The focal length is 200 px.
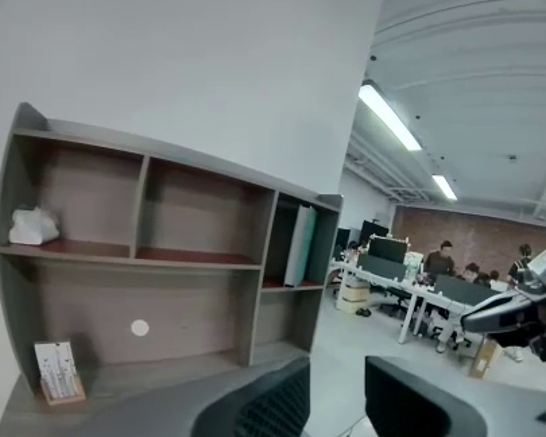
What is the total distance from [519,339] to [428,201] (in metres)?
5.549

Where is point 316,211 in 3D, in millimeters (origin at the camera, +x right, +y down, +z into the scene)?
(144, -28, 687)

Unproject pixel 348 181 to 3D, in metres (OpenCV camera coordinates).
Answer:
(1.619, -0.869, 4.308)

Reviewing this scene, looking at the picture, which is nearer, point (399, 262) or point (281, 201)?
point (281, 201)

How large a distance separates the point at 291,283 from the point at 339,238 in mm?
3074

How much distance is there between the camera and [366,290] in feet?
9.788

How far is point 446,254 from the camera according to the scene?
7.181ft

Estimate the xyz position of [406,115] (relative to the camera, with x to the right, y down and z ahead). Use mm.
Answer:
(1569, -1405, 2137)

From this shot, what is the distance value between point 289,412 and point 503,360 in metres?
3.680

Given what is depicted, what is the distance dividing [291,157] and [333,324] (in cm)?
244.6

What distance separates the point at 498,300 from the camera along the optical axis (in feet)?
0.545

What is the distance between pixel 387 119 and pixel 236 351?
7.282 ft

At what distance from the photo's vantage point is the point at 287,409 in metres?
0.065

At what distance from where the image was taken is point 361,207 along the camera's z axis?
4.584 m

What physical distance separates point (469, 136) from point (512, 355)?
3399 millimetres

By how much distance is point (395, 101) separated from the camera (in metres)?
2.006

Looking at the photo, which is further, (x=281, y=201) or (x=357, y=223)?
(x=357, y=223)

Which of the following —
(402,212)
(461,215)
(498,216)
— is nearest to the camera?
(498,216)

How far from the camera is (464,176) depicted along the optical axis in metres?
2.715

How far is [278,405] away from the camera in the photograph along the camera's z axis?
0.062m

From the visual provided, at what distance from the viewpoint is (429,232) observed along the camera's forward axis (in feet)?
13.569

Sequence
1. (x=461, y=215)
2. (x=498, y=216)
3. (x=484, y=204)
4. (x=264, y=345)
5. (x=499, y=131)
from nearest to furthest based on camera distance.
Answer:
(x=264, y=345) → (x=499, y=131) → (x=498, y=216) → (x=484, y=204) → (x=461, y=215)
